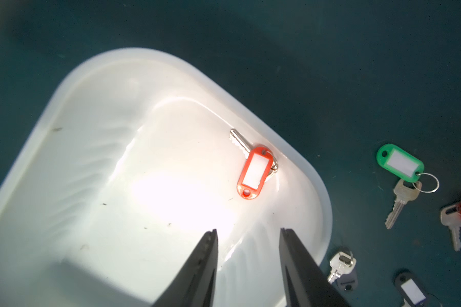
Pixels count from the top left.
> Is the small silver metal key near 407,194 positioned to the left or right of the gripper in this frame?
Right, I think.
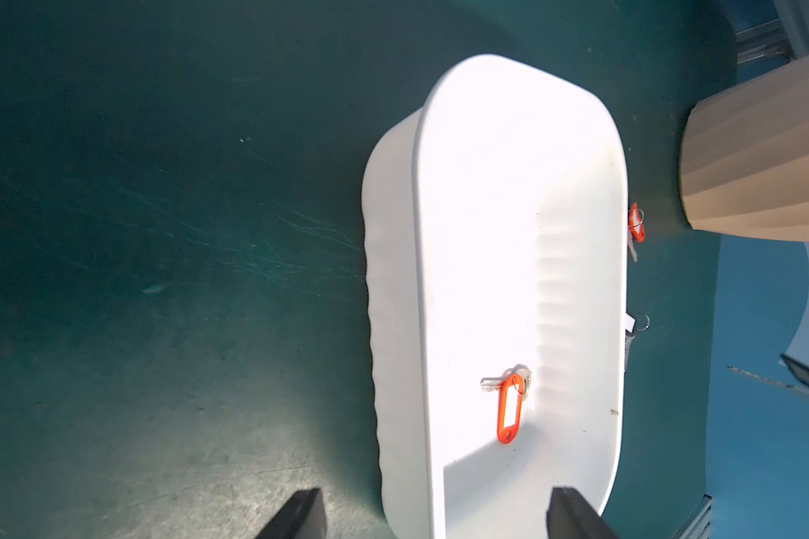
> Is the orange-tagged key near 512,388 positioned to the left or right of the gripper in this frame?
Right, I think.
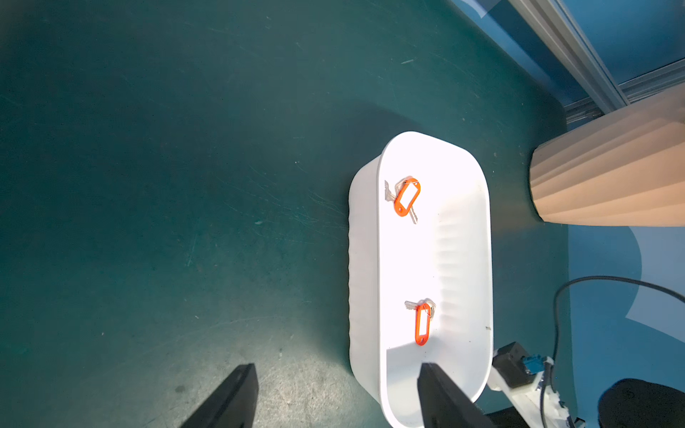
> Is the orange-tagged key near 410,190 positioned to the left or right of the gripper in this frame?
Right, I think.
